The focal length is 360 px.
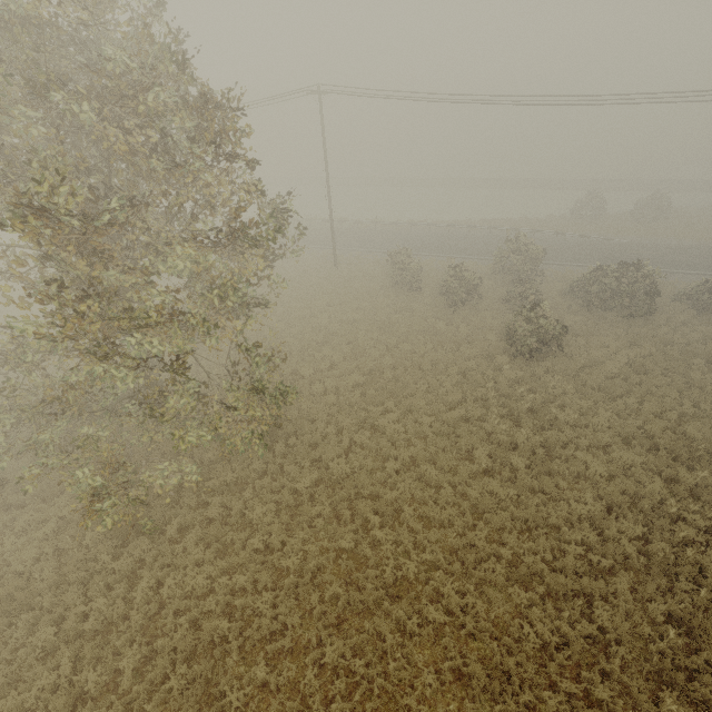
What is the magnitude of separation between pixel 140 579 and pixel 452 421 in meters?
11.6

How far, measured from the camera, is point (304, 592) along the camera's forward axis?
9711mm

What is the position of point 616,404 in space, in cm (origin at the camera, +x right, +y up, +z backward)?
(1115, -207, -1522)

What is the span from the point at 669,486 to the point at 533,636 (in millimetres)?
7311

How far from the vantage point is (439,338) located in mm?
19422

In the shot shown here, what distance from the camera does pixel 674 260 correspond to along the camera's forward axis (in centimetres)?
2728

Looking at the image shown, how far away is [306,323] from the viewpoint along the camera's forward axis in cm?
2202

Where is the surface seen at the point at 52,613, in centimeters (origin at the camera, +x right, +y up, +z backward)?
(-804, -683, -945)

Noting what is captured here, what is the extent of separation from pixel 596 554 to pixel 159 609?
39.5 ft

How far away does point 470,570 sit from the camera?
9766 mm

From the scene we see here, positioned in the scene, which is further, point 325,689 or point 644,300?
point 644,300

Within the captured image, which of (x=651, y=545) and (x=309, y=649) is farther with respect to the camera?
(x=651, y=545)

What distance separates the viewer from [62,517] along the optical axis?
1191 centimetres

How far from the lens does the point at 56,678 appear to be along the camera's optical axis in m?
8.20

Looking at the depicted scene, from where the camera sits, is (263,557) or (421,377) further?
(421,377)

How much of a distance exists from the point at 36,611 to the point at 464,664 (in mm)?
10939

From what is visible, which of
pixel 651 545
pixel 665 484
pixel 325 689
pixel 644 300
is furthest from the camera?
pixel 644 300

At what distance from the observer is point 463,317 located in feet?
71.3

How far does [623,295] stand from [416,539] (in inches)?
704

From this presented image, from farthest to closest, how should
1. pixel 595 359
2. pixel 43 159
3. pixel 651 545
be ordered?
pixel 595 359
pixel 651 545
pixel 43 159
